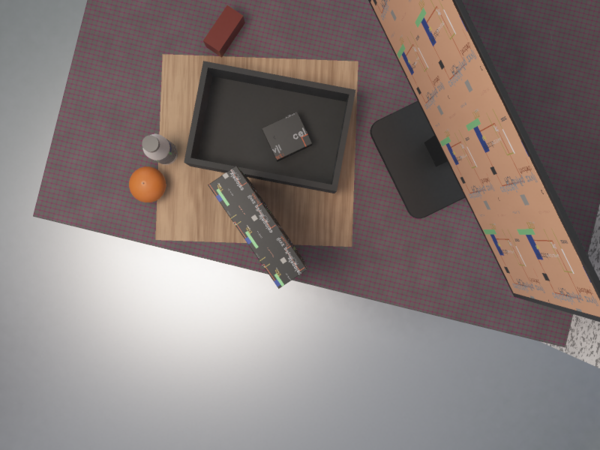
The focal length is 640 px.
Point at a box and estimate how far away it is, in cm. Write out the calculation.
Position in the image: (258, 226)
Edges: (223, 175), (293, 278)
Size in the image = sqrt((293 - 223)^2 + (278 - 175)^2) = 125 px
True size: about 19.8 cm
Depth = focal length * true size / size in the image = 640 * 19.8 / 125 = 101.4 cm
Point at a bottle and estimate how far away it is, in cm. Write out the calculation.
Position in the image: (160, 149)
Edges: (154, 160), (164, 138)
Size in the image = sqrt((164 - 154)^2 + (160 - 138)^2) = 24 px
True size: about 4.5 cm
Depth = focal length * true size / size in the image = 640 * 4.5 / 24 = 120.0 cm
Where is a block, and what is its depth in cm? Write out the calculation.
Position in the image: (224, 31)
Edges: (211, 50), (236, 12)
Size in the image = sqrt((236 - 211)^2 + (50 - 12)^2) = 45 px
True size: about 9.1 cm
Depth = focal length * true size / size in the image = 640 * 9.1 / 45 = 129.4 cm
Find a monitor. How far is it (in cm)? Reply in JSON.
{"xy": [477, 155], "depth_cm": 99.6}
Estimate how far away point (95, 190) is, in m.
1.314
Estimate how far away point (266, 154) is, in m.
1.313
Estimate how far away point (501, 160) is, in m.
0.907
